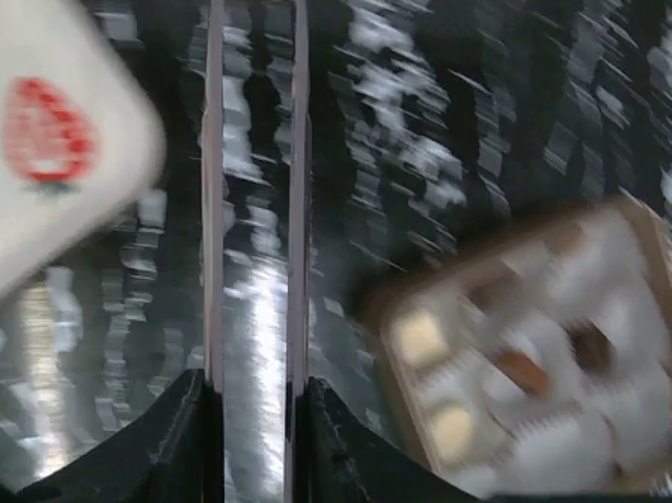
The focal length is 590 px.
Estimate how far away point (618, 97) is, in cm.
39.8
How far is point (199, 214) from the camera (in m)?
0.36
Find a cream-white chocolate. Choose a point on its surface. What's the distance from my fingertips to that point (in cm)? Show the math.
Where the fingertips would meet: pixel (258, 386), depth ≈ 14.9 cm
Cream-white chocolate: pixel (419, 338), depth ≈ 37.3 cm
Forward = object depth - fingertip depth = 37.3 - 14.9 = 22.4 cm
Right of the fingertips ≈ 9.9 cm
Down from the fingertips ≈ -0.1 cm
Total distance = √(forward² + right² + down²) = √(22.4² + 9.9² + (-0.1)²) = 24.5 cm
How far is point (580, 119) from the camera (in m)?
0.40
